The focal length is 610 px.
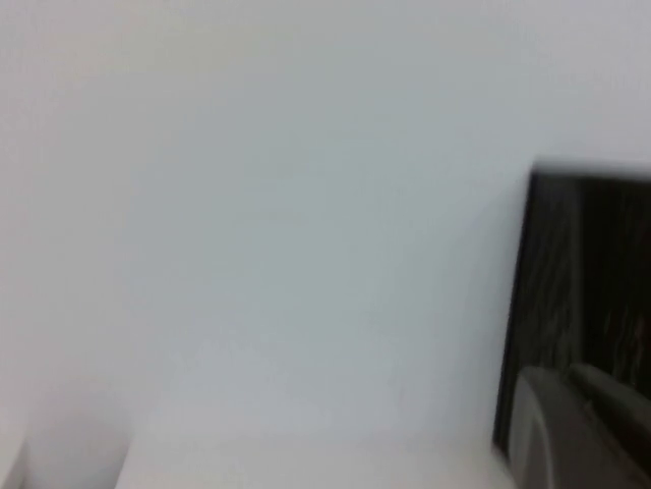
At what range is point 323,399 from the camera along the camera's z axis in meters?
0.618

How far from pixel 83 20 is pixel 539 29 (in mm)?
384

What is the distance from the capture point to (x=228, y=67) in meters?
0.516

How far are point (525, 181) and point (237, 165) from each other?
271 millimetres

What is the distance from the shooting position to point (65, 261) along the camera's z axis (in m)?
0.541

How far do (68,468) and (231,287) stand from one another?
227 millimetres

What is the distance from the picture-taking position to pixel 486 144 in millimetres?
570

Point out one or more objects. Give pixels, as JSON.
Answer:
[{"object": "stand", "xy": [590, 264]}]

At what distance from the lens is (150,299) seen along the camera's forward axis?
561 millimetres

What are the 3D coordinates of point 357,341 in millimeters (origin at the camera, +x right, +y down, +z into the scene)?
(36, 88, 608)

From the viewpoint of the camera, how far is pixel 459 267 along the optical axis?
1.972 ft

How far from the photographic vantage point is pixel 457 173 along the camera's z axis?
57.4 centimetres

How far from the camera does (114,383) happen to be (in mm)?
572

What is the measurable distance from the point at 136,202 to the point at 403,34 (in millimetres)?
272

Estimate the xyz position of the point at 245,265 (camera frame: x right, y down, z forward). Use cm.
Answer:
(-7.0, 1.2, 56.8)
